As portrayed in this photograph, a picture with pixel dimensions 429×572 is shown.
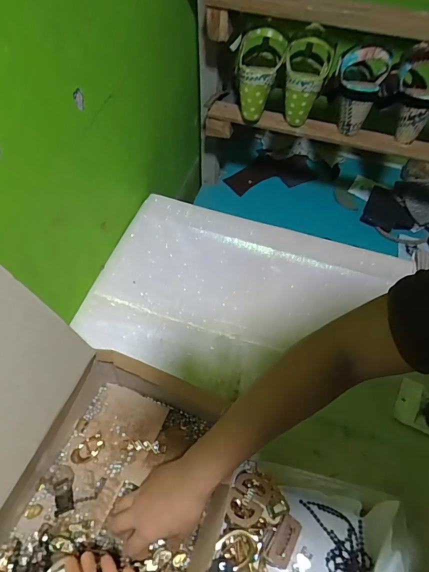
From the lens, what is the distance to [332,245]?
0.698m

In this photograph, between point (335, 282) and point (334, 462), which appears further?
point (335, 282)

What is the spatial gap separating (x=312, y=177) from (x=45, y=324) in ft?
2.568

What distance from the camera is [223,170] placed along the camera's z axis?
97.9 centimetres

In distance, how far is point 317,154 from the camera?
100.2 centimetres

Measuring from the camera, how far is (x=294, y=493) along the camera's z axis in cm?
48.8

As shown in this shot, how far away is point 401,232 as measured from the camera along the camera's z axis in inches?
34.49

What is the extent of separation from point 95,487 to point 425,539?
15.84 inches

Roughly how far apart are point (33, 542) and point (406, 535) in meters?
0.437

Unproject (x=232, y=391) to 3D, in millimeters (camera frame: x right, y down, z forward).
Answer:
(26, 153, 562)

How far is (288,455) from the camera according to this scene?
1.703ft

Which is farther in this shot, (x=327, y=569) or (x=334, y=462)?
(x=334, y=462)

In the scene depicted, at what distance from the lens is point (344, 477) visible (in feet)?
1.670

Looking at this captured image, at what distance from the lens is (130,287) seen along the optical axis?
2.117ft

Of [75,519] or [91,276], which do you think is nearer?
[75,519]

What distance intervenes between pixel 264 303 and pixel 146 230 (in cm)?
25.2

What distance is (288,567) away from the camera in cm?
44.7

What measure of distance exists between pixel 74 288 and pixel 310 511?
1.534ft

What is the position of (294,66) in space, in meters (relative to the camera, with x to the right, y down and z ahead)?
(0.161, -0.440, 0.775)

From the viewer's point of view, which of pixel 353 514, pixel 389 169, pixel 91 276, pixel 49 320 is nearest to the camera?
pixel 49 320

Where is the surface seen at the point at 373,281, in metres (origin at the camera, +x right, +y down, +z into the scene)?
(0.265, -0.008, 0.644)

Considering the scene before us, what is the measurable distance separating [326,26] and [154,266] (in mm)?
449

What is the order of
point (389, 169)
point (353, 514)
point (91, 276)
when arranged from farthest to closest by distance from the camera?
point (389, 169)
point (91, 276)
point (353, 514)
